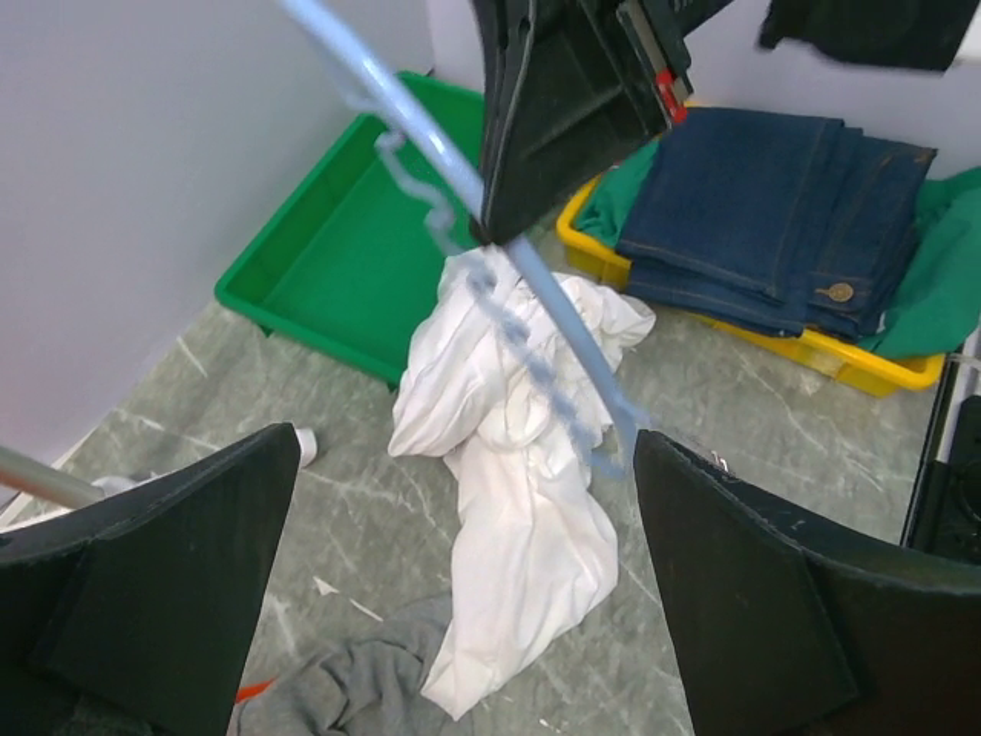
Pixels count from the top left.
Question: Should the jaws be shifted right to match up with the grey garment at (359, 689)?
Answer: No.

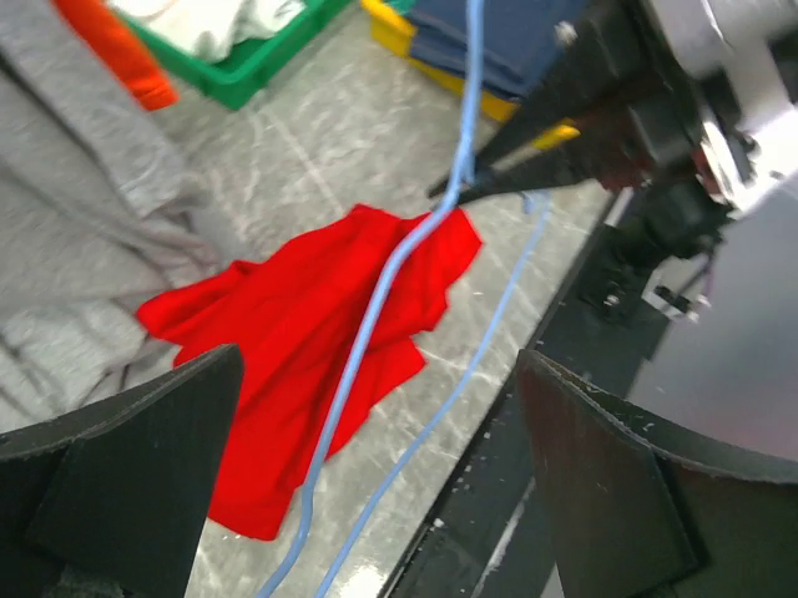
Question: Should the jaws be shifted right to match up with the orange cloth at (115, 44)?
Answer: No.

